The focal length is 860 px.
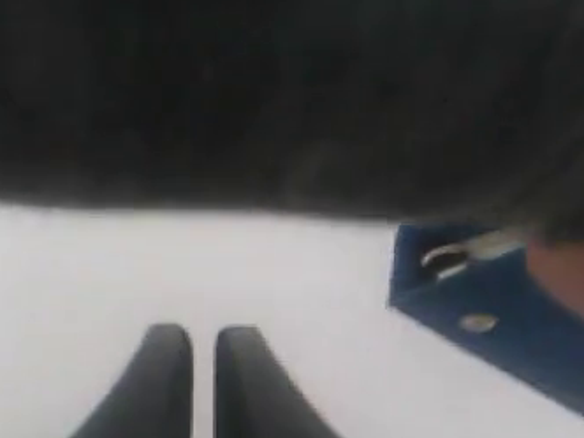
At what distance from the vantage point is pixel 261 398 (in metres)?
0.094

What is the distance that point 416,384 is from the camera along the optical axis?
2.378ft

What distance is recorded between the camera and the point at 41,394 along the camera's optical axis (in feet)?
2.240

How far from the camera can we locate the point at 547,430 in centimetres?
74.8

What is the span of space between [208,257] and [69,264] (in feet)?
0.356

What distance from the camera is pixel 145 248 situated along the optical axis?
669 millimetres

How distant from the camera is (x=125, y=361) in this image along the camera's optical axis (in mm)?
687

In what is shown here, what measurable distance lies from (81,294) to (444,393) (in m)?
0.305

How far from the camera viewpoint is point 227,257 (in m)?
0.680

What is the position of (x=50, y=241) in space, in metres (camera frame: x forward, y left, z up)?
(0.657, 0.187, -0.018)

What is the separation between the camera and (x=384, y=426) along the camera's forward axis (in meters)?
0.729

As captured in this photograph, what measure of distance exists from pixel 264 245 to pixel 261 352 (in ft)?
1.892

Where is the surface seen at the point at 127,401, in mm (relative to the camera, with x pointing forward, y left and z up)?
(92, 18, -20)

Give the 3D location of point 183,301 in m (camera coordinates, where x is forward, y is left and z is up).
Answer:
(0.683, 0.086, -0.066)

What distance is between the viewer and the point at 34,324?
26.36 inches

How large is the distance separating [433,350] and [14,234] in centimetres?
34.7
